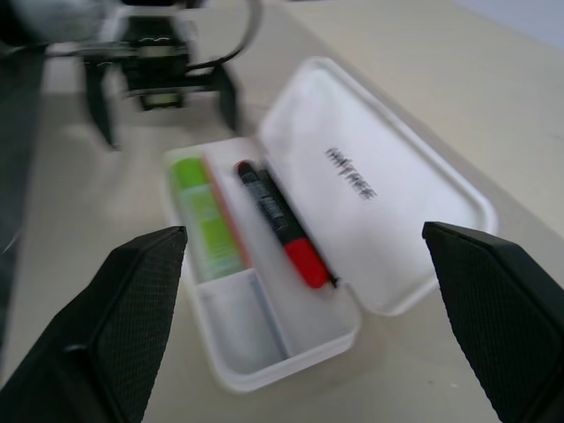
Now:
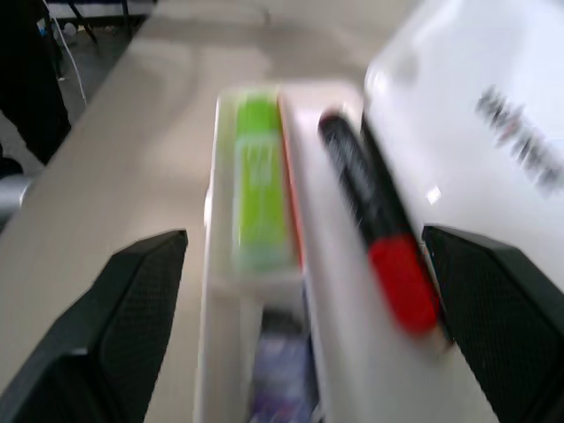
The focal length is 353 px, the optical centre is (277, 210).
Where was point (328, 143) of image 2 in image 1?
[244, 183]
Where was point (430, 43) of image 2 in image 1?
[293, 115]
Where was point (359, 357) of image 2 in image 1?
[298, 304]
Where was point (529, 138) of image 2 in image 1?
[355, 174]
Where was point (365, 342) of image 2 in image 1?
[298, 296]
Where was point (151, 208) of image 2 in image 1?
hidden
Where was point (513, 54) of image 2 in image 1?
[338, 128]
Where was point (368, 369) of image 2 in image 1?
[303, 308]
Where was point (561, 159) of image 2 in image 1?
[368, 183]
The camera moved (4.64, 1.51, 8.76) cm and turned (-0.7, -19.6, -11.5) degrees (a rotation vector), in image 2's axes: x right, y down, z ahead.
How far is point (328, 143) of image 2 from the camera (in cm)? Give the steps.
Same point in image 1: (244, 183)
Lens distortion: small
With the camera's turn undone = (244, 183) rotated by (0.7, 19.6, 11.5) degrees = (373, 184)
Disparity in x = 373 - 328 = 45 px
Pixels from centre = 373 - 277 = 96 px
Depth = (focal length × move right - pixels from centre × move ahead) / disparity = (353 × 4.64 - 96 × 8.76) / 45 = (1637.92 - 840.96) / 45 = 796.96 / 45 = 17.7 cm
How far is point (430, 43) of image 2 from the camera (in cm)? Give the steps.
Same point in image 1: (293, 115)
Lens distortion: small
With the camera's turn undone = (293, 115) rotated by (0.7, 19.6, 11.5) degrees = (442, 120)
Disparity in y = 120 - 43 = 77 px
Pixels from centre = 120 - 210 = -90 px
Depth = (focal length × move down - pixels from centre × move ahead) / disparity = (353 × 1.51 - (-90) × 8.76) / 77 = (533.03 - (-788.4)) / 77 = 1321.43 / 77 = 17.2 cm
